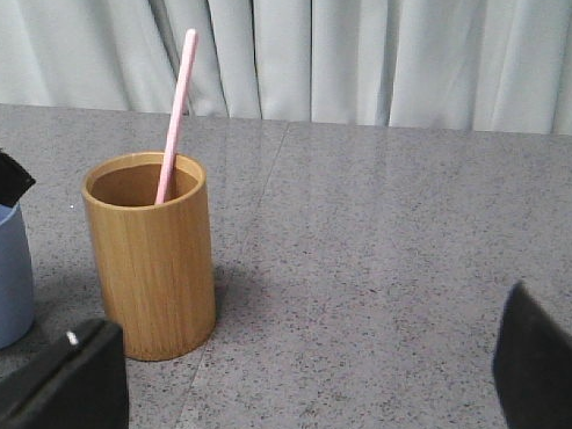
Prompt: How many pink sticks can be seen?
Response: There is one pink stick.

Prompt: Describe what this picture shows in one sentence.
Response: A brown cup with a pink stick in it stands on a speckled grey surface beside a partly visible blue container, with black gripper fingers at the bottom and a white panelled background.

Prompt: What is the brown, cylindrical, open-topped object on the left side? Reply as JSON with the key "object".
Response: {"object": "cup"}

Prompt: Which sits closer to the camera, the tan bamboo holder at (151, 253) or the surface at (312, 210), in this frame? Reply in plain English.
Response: Weighing the tan bamboo holder at (151, 253) against the surface at (312, 210) for camera distance, the nearer is the tan bamboo holder at (151, 253).

